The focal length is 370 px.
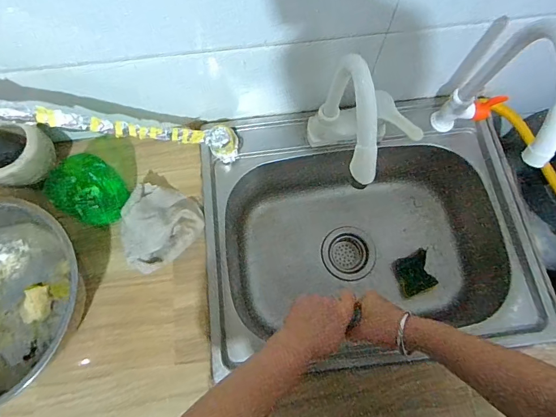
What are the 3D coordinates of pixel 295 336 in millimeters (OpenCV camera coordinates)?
(21, 151, 450)

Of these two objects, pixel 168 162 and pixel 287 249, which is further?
pixel 287 249

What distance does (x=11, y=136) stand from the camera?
59.7 cm

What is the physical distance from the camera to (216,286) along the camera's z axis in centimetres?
60.1

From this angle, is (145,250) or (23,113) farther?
(145,250)

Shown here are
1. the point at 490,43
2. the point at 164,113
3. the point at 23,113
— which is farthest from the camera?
the point at 164,113

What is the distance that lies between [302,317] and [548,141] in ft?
1.09

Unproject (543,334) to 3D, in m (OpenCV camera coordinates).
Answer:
(0.403, 0.190, 0.579)

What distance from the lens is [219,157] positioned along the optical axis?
65.8cm

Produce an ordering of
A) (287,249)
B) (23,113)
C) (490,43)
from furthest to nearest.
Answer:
(287,249)
(490,43)
(23,113)

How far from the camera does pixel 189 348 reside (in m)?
0.58

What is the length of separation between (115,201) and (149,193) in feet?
0.27

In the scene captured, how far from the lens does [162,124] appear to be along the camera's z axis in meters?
0.66

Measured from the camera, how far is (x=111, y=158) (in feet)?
2.19

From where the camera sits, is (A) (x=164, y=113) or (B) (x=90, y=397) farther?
(A) (x=164, y=113)

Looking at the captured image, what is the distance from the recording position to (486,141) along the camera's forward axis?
2.194 feet

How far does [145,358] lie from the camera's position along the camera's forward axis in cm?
58.3

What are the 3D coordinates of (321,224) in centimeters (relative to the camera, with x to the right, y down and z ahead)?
(9.5, 3.3, 81.2)

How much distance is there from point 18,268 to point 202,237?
0.30 meters

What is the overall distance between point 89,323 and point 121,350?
66mm

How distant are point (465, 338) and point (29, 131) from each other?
2.219 feet

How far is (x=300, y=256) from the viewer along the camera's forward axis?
805 millimetres

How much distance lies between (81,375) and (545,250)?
0.91m
